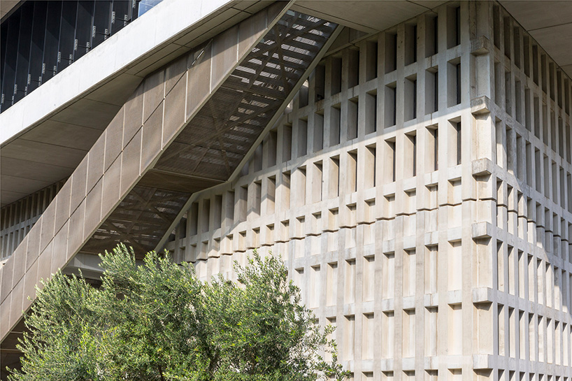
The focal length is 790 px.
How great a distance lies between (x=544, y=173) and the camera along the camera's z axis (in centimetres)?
1855

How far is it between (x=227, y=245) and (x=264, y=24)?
7.08 m

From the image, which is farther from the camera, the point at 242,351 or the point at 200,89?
the point at 200,89

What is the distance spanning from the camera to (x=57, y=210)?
72.3ft

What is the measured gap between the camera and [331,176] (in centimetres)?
1903

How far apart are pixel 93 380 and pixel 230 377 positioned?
299cm

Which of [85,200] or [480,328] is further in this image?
[85,200]

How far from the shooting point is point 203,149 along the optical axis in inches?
800

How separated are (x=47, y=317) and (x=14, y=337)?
15.7 ft

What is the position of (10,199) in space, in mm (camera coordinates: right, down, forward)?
(-11366, 375, 32812)

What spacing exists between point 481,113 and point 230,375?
7.34 meters

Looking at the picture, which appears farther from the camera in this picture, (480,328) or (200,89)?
(200,89)

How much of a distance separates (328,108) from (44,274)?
30.0 feet

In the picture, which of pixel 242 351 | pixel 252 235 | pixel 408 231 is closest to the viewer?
pixel 242 351

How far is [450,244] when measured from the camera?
16.1 m

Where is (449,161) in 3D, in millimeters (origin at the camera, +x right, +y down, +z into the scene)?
(3409, -611, 16516)

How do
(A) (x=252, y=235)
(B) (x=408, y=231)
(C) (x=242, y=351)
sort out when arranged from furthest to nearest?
1. (A) (x=252, y=235)
2. (B) (x=408, y=231)
3. (C) (x=242, y=351)

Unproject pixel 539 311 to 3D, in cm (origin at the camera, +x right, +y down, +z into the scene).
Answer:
(544, 260, 1706)

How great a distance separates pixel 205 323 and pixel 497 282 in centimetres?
579

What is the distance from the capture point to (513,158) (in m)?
17.1

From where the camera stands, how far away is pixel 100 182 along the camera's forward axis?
67.6 feet

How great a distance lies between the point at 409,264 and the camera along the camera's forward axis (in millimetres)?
16766

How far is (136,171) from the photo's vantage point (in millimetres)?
19422
